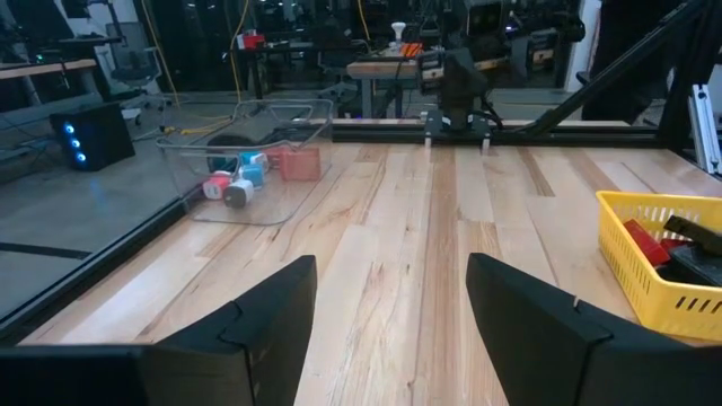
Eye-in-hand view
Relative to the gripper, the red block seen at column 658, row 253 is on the right.
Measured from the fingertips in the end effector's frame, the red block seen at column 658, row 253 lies 243 mm right, 89 mm down and 183 mm forward.
